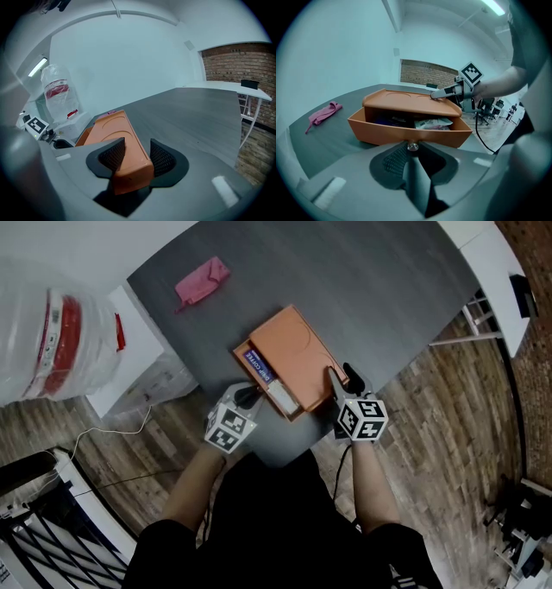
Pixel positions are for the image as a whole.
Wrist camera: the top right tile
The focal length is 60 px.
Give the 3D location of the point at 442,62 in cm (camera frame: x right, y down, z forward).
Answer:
(77.9, -123.6, 136.1)

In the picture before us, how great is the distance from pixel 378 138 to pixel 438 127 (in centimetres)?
12.3

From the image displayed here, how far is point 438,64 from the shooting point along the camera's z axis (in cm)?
139.0

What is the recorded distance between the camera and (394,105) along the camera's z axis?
133 millimetres

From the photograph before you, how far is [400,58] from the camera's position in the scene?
1.334 m

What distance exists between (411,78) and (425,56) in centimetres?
66.6

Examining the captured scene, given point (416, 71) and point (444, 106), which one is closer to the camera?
point (444, 106)

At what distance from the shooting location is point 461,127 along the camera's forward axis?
0.127 metres

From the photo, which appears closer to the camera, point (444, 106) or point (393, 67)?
point (444, 106)

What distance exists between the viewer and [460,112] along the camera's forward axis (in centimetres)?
13.6

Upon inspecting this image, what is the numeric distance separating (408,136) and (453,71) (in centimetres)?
220.6

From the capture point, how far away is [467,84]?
5.46 inches

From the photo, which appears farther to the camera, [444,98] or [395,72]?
[395,72]

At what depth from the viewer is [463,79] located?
0.471 feet

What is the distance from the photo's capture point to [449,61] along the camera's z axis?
132.6 centimetres

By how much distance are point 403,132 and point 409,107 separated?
0.177ft

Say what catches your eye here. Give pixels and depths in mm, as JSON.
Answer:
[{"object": "packets", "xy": [433, 124], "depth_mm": 130}, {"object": "open drawer", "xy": [405, 133], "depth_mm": 102}]

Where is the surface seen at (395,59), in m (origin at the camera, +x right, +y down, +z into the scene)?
(-0.394, -1.216, 1.291)
